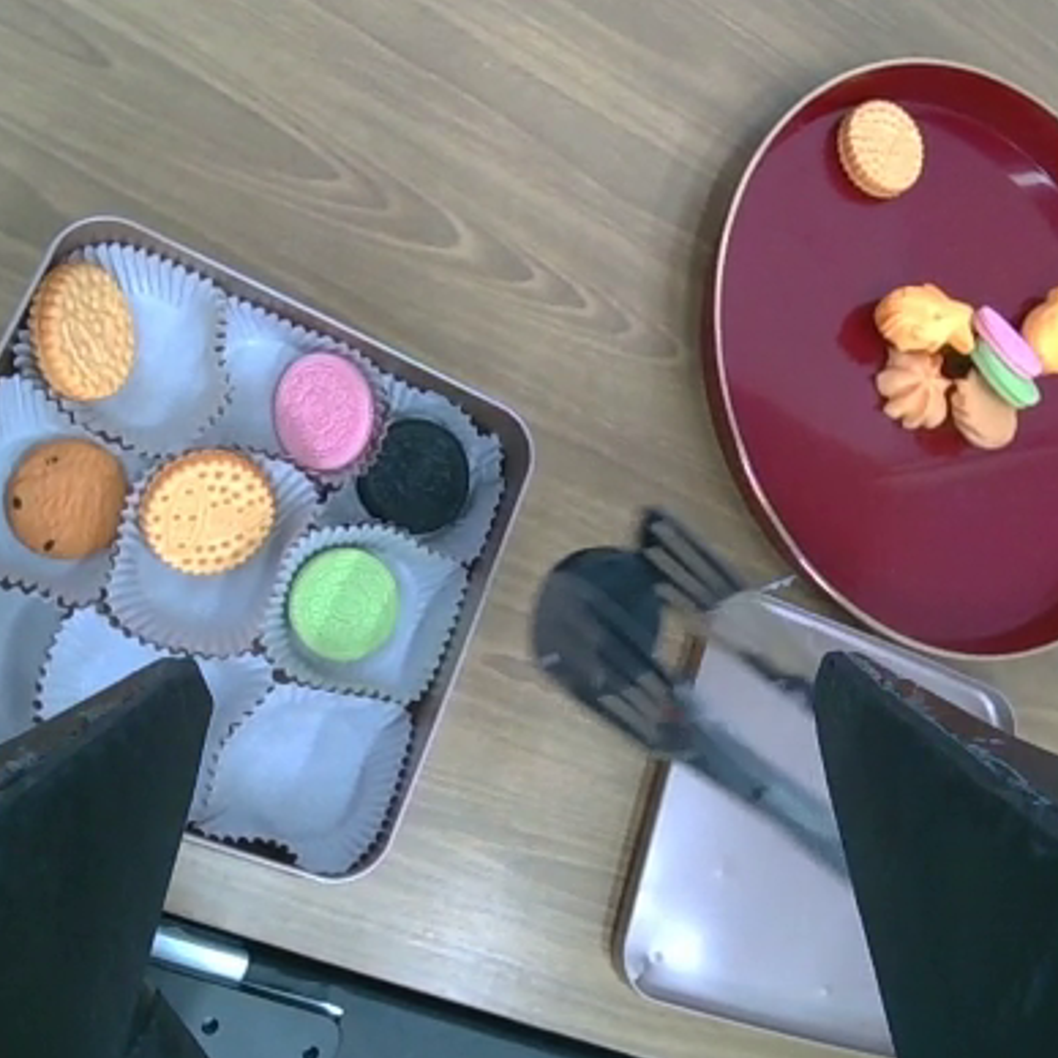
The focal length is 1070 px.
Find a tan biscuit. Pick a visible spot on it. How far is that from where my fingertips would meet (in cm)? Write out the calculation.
Where the fingertips would meet: at (506, 682), depth ≈ 14.9 cm
Tan biscuit: at (69, 481), depth ≈ 38.0 cm
Ahead = object depth − fingertip depth = 38.0 − 14.9 = 23.1 cm
Right of the fingertips ≈ -15.9 cm
Down from the fingertips ≈ -4.4 cm
Total distance = √(ahead² + right² + down²) = √(23.1² + (-15.9)² + (-4.4)²) = 28.4 cm
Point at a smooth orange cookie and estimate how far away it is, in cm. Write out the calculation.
Location: (211, 500)
Edge pixels: (140, 512), (274, 512)
Apparent size = 274 − 140 = 134 px
True size ≈ 4.7 cm
Depth = focal length × true size ÷ apparent size = 1070 × 4.7 ÷ 134 = 37.5 cm
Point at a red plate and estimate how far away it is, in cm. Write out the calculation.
Location: (974, 554)
Edge pixels: (944, 64), (944, 653)
Apparent size = 653 − 64 = 589 px
True size ≈ 29.9 cm
Depth = focal length × true size ÷ apparent size = 1070 × 29.9 ÷ 589 = 54.3 cm
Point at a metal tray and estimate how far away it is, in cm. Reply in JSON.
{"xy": [494, 418], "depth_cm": 40.7}
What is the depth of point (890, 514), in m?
0.525
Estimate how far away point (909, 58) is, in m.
0.524
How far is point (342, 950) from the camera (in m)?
0.415
